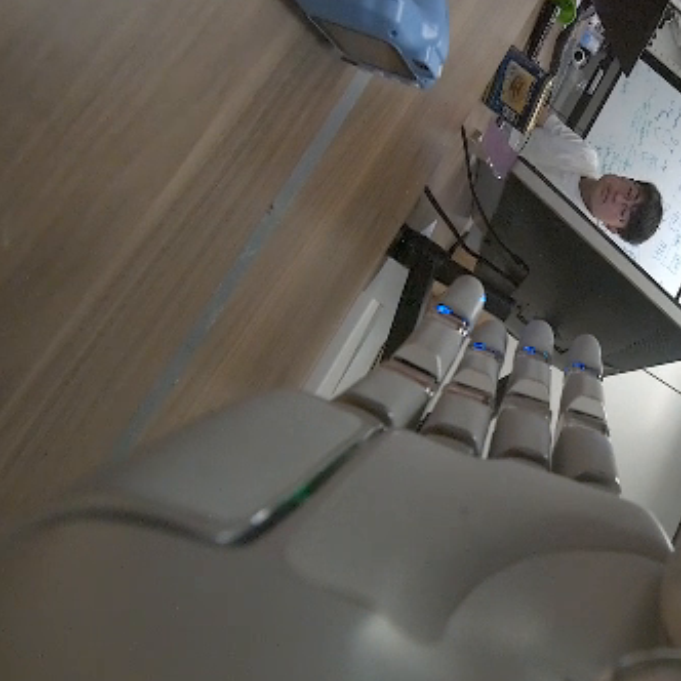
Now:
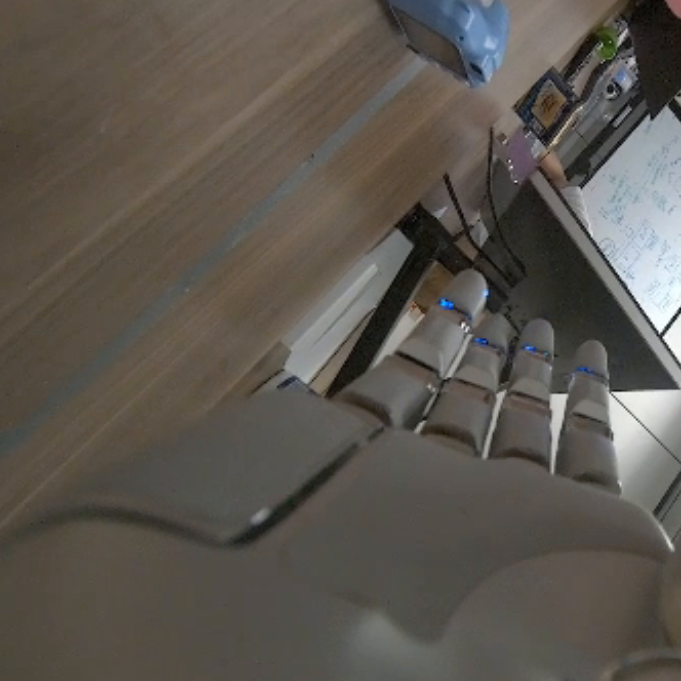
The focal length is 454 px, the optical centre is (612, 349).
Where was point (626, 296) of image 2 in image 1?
[632, 267]
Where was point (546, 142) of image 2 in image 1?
[522, 128]
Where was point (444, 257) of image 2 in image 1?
[442, 274]
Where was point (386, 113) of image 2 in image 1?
[341, 140]
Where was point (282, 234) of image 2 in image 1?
[264, 296]
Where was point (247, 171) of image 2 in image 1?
[201, 242]
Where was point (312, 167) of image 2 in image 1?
[275, 218]
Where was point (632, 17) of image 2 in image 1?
out of view
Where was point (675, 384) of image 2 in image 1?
out of view
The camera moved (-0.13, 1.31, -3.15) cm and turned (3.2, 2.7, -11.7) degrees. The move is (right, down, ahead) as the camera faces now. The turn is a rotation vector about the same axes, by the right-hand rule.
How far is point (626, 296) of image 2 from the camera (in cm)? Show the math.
Same point in image 1: (632, 267)
Lens distortion: small
With the camera's turn undone = (632, 267) rotated by (-3.2, -2.7, 11.7) degrees = (624, 296)
Shift in x = 624 - 626 = -2 px, too small to triangulate
Depth by eye ≈ 67.9 cm
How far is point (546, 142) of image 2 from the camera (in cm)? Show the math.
Same point in image 1: (522, 128)
Lens distortion: small, but non-square pixels can throw off triangulation
Depth by eye ≈ 81.4 cm
